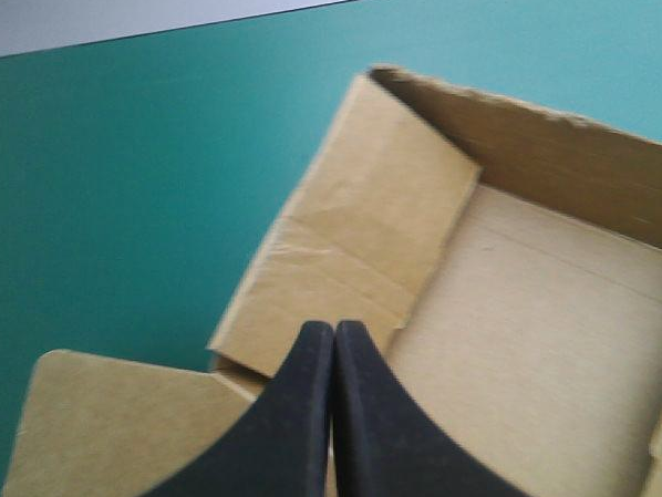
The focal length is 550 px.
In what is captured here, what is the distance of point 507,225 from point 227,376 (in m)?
0.21

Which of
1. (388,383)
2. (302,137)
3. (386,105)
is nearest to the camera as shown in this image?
(388,383)

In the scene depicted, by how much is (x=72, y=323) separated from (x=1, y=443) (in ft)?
0.33

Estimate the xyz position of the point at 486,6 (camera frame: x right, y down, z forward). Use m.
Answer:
(0.125, -0.195, 0.433)

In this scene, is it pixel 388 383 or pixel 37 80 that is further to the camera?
pixel 37 80

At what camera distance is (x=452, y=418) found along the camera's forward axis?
355mm

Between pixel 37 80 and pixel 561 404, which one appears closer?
pixel 561 404

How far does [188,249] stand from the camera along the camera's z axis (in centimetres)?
43.5

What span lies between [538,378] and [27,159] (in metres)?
0.47

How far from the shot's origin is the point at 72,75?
1.699 ft

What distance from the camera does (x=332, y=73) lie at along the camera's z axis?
1.474 feet

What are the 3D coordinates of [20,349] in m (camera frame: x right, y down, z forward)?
(-0.249, 0.080, 0.446)

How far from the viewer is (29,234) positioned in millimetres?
477

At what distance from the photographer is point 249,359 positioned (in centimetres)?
29.2

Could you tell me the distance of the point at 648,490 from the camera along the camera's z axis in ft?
1.01

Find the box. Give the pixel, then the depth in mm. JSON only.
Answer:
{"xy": [527, 343], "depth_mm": 356}

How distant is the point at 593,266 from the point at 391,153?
15.6 centimetres

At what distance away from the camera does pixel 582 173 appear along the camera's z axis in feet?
1.00
